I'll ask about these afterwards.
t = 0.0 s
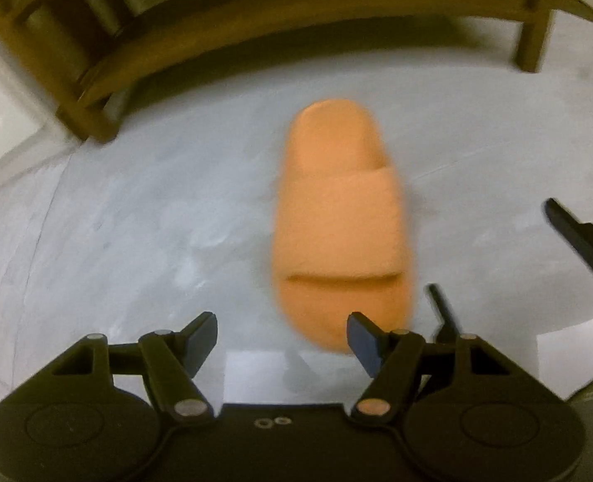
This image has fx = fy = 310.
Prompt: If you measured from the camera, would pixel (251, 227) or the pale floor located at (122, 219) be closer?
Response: Pixel (251, 227) is in front.

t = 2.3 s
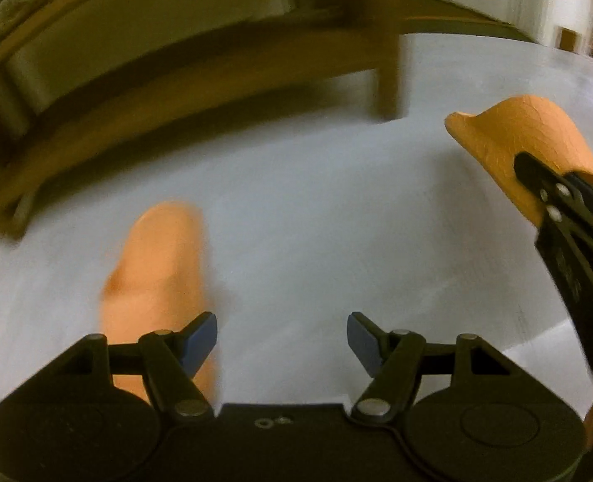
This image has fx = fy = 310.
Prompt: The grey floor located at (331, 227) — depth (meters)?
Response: That's 0.308 meters.

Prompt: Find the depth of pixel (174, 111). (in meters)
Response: About 0.316 meters from the camera.

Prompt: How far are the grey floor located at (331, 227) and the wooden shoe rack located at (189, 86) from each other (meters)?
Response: Estimated: 0.231 meters.

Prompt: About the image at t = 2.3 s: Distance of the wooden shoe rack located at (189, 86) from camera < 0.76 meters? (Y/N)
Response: Y

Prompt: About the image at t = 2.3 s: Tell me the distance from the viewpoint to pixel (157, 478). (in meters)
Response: Around 0.038 meters.

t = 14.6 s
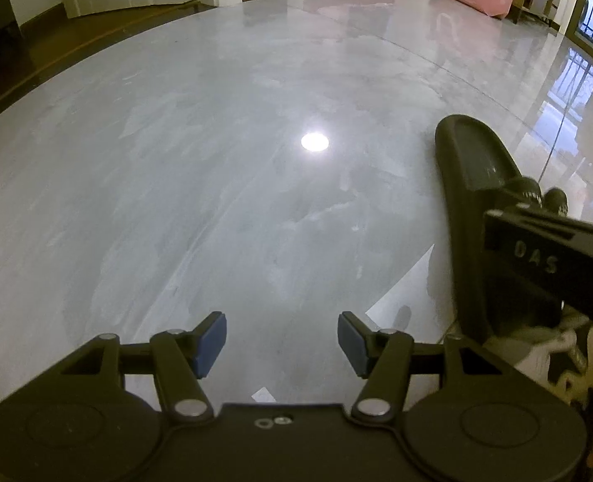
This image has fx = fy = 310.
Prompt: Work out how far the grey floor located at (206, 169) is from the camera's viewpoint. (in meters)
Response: I'd say 0.301 meters.

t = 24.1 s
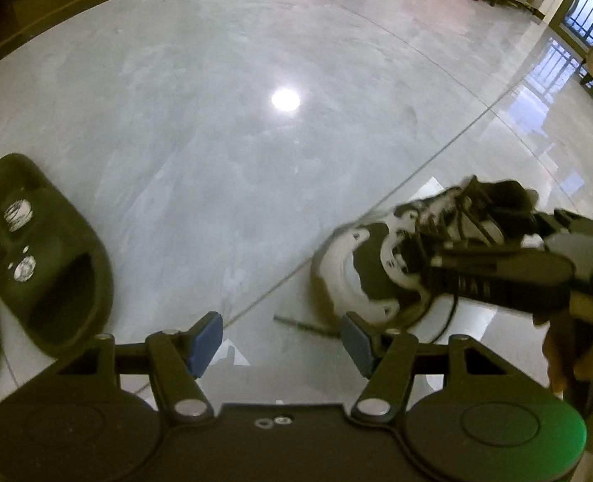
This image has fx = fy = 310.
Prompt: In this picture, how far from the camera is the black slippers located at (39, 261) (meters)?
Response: 0.180 meters.

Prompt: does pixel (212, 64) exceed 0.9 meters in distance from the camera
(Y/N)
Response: N

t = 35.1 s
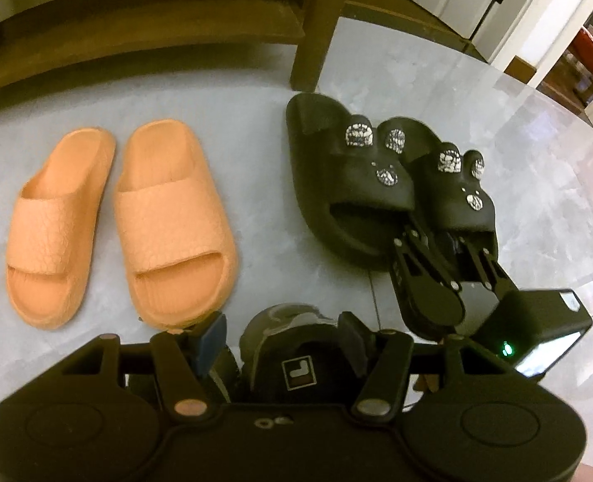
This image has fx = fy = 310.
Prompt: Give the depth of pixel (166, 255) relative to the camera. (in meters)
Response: 0.244 meters, roughly.

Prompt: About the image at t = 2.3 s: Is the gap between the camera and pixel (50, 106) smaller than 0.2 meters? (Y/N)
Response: N

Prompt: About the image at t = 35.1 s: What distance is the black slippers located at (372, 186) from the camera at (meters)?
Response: Roughly 0.264 meters from the viewpoint.

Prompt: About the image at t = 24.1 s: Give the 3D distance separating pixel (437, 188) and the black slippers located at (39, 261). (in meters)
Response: Estimated: 0.417 meters.

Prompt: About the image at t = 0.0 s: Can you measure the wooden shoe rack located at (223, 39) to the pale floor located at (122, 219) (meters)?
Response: My estimate is 0.248 meters.

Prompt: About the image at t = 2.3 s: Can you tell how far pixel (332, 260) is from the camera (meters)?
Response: Depth: 0.289 meters.

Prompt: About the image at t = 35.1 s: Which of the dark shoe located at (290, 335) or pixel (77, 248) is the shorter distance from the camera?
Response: The dark shoe located at (290, 335), I think.

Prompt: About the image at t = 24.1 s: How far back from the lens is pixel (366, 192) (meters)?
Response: Roughly 0.332 meters from the viewpoint.

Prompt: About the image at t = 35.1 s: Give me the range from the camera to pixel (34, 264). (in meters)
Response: 0.209 meters from the camera.

